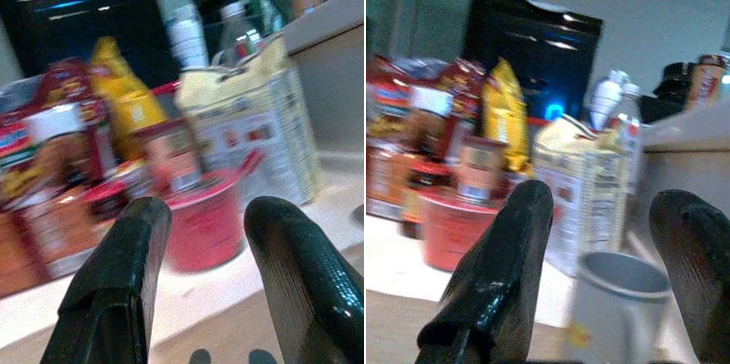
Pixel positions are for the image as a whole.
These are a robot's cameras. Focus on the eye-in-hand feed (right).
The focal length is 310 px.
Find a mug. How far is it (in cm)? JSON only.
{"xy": [618, 303], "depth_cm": 21.3}
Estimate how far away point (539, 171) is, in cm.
45.3
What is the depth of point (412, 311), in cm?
26.9
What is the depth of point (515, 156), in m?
0.493
